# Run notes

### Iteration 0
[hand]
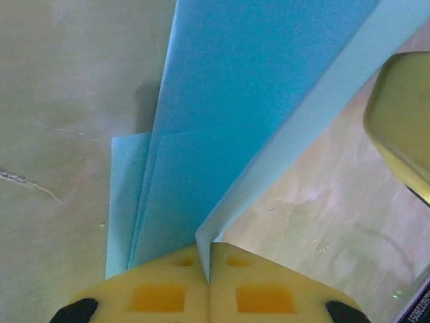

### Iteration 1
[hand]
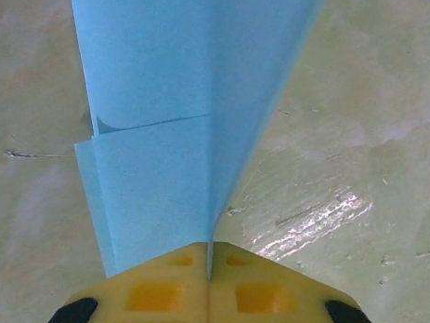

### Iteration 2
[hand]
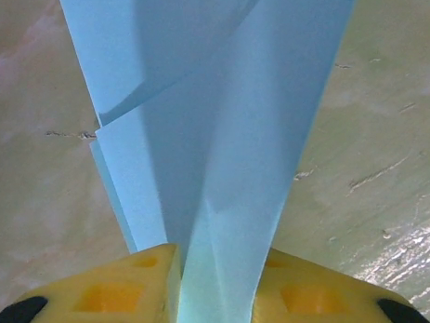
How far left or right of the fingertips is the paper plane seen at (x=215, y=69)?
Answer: 1 mm to the right
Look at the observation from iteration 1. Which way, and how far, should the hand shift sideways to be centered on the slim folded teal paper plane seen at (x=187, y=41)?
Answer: 7 mm to the left
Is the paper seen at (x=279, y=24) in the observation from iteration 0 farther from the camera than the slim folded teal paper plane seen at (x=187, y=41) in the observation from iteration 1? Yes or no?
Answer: no
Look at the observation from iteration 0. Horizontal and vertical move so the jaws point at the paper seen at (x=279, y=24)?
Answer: 16 mm to the right; 52 mm up
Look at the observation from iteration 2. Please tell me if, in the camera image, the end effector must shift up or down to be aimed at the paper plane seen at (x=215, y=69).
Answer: up
